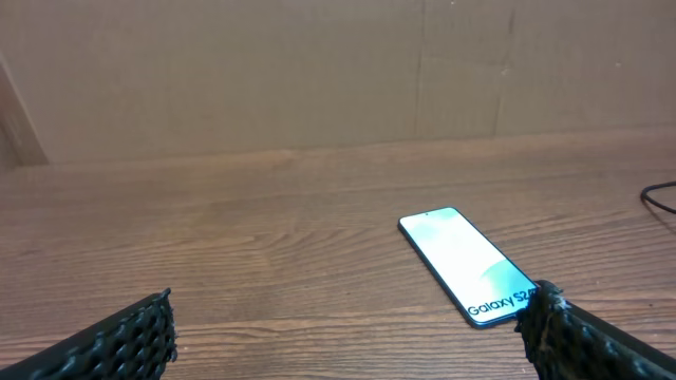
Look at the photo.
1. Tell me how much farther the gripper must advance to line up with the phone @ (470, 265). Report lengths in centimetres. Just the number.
19.5
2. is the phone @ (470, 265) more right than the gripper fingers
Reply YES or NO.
YES
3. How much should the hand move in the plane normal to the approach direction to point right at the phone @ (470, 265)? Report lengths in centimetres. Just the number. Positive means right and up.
(12.7, -13.8)
